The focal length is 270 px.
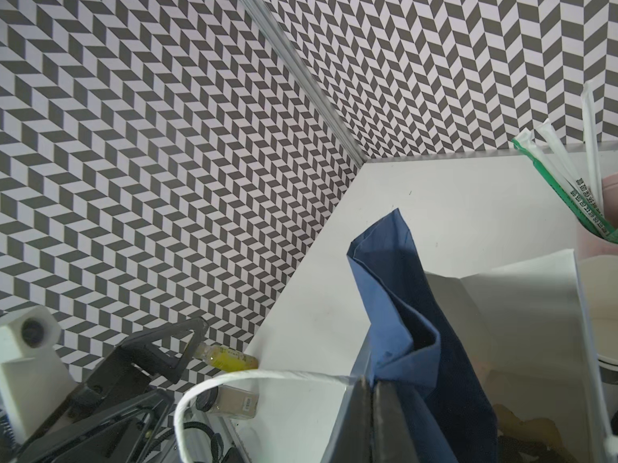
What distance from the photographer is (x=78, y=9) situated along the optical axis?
1.758 ft

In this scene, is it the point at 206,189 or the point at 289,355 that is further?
the point at 206,189

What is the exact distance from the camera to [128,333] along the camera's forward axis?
0.626 meters

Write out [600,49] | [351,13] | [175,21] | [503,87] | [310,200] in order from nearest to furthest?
[600,49] → [503,87] → [351,13] → [175,21] → [310,200]

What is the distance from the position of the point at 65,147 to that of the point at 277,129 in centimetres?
39.2

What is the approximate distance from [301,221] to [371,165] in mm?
262

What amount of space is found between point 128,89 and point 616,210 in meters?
0.777

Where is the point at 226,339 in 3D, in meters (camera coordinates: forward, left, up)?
(0.734, 0.201, -0.263)

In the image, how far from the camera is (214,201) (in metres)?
0.682

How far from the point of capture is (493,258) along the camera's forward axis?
383 mm

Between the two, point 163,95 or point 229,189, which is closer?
point 163,95

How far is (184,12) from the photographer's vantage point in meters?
0.602

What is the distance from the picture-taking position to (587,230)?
22.8 cm

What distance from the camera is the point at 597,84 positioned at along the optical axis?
1.053 ft

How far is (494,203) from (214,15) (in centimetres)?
66.8

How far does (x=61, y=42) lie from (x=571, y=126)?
0.837 metres

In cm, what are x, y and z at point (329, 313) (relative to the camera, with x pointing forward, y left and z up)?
(56.7, -4.9, -16.4)

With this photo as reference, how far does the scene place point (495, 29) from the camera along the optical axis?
1.198 ft

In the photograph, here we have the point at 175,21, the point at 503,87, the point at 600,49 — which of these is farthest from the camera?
the point at 175,21

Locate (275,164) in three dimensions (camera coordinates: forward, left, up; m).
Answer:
(0.743, 0.077, 0.163)

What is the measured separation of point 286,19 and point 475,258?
0.625 m

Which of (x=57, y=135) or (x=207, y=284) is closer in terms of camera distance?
(x=57, y=135)

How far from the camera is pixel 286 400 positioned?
0.517m
